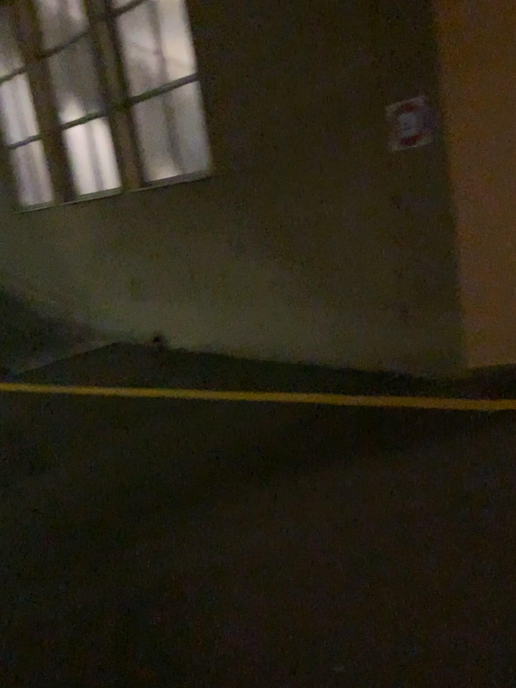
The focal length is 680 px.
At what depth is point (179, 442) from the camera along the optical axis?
4.57 m

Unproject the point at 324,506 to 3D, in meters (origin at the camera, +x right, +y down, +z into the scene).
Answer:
(0.32, 0.79, 3.30)

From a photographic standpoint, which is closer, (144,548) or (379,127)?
(144,548)

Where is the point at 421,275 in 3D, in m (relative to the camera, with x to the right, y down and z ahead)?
(1.09, -0.46, 4.51)

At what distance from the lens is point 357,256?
4798 mm

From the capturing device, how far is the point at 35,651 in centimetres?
257

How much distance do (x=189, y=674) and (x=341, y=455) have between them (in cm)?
179

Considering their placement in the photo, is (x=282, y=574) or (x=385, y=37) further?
(x=385, y=37)

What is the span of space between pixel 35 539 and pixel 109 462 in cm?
98

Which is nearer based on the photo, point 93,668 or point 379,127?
point 93,668

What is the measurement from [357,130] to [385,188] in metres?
0.44

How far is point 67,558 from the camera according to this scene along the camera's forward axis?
325 cm

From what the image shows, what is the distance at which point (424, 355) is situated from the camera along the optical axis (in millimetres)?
4651

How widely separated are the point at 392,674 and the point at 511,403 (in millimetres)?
2477

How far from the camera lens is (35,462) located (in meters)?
4.71

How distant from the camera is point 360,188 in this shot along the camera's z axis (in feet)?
15.2

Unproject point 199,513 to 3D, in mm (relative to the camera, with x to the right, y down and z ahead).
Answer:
(-297, 861, 3479)

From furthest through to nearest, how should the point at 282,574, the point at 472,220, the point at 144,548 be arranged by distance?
the point at 472,220, the point at 144,548, the point at 282,574

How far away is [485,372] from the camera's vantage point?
15.0 ft

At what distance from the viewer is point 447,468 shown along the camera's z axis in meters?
3.47

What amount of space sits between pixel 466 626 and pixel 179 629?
103 cm

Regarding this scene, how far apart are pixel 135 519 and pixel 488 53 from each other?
345cm

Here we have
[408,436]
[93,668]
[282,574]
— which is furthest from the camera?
[408,436]
